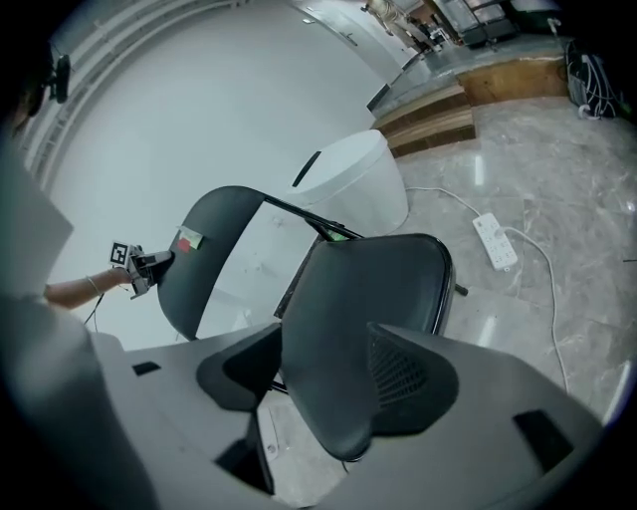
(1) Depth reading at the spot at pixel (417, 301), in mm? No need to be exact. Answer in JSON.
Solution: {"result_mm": 190}
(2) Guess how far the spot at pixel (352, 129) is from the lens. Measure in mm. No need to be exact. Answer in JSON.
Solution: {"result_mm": 1319}
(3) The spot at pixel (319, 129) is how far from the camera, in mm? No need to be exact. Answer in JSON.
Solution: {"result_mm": 1155}
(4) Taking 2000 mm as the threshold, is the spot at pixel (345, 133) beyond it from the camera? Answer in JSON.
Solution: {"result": false}
